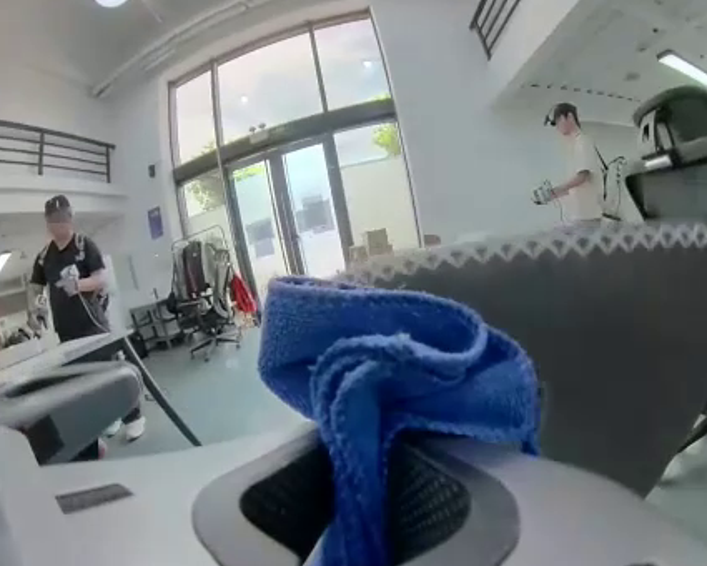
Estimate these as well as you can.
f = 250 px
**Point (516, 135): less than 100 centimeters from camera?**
no

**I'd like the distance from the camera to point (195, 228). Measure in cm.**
Seen from the camera, point (195, 228) lies at a depth of 368.2 centimeters.

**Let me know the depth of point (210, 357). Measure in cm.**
In camera coordinates, point (210, 357) has a depth of 272.5 centimeters.

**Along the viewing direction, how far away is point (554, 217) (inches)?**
From the lens, point (554, 217) is about 108.2 inches away.

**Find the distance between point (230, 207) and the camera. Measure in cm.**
Seen from the camera, point (230, 207) lies at a depth of 350.8 centimeters.

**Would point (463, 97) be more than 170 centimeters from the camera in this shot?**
yes

